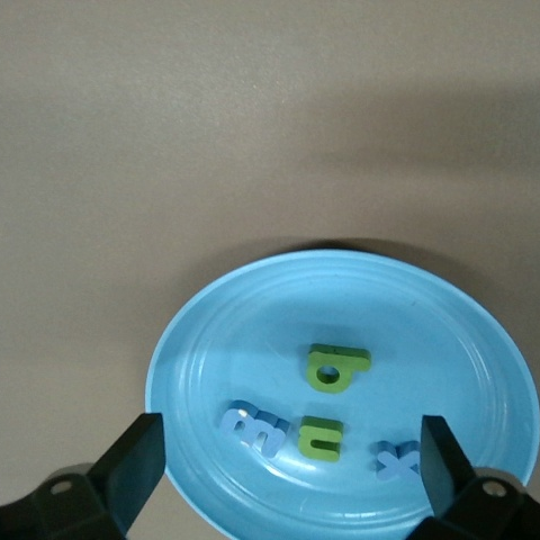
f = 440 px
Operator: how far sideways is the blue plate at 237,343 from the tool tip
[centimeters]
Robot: 3.4 to the left
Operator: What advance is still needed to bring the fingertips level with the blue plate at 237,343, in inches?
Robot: 2.9
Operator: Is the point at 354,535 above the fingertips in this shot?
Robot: no
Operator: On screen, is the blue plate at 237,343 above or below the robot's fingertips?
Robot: above
